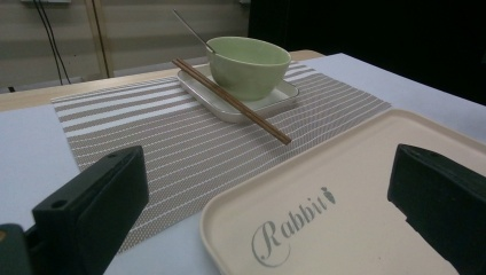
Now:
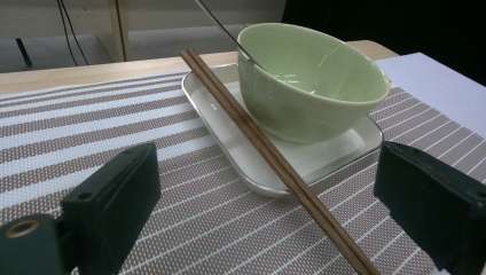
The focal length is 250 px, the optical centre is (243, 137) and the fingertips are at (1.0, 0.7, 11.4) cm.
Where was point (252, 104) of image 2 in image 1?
[218, 78]
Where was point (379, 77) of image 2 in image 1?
[285, 54]
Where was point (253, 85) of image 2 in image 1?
[217, 65]
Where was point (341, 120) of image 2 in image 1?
[266, 78]
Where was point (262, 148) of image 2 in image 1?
[226, 97]
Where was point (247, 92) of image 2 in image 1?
[214, 71]
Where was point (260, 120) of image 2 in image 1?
[225, 88]
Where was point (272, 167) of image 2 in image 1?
[231, 104]
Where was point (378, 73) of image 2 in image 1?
[286, 54]
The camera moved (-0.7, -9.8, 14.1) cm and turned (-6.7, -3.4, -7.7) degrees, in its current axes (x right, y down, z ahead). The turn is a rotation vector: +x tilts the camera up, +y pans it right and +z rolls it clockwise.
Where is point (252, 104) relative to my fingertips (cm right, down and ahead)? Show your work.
In image 1: (218, 78)
Lens distortion: small
Corrected for the turn = (218, 78) rotated by (6.7, 3.4, 7.7) degrees = (243, 44)
Shift in y = 44 - 104 = -60 px
Pixels from centre = 44 - 137 = -93 px
Depth = (focal length × move down - pixels from centre × move ahead) / shift = (250 × (-9.8) - (-93) × 14.1) / (-60) = (-2450 - (-1311.3)) / (-60) = -1138.7 / (-60) = 19.0 cm
Right of the camera = (x - centre x) × depth / focal length = (252 - 243) × 19.0 / 250 = 0.7 cm
Down from the camera = (y - centre y) × depth / focal length = (104 - 137) × 19.0 / 250 = -2.5 cm
From the fingertips = (right, down, depth) - fingertips = (0.7, -2.5, 19.0) - (1.0, 0.7, 11.4) = (-0.3, -3.2, 7.6) cm
Between the fingers? no
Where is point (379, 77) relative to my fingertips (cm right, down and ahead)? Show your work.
In image 1: (285, 54)
Lens distortion: small
Corrected for the turn = (285, 54) rotated by (6.7, 3.4, 7.7) degrees = (316, 27)
Shift in x = 316 - 379 = -63 px
Pixels from centre = 316 - 243 = 73 px
Depth = (focal length × move right - pixels from centre × move ahead) / shift = (250 × (-0.7) - 73 × 14.1) / (-63) = (-175 - 1029.3) / (-63) = -1204.3 / (-63) = 19.1 cm
Right of the camera ≈ 10.6 cm
Down from the camera ≈ -4.6 cm
From the fingertips = (right, down, depth) - fingertips = (10.6, -4.6, 19.1) - (1.0, 0.7, 11.4) = (9.6, -5.3, 7.7) cm
Between the fingers? no
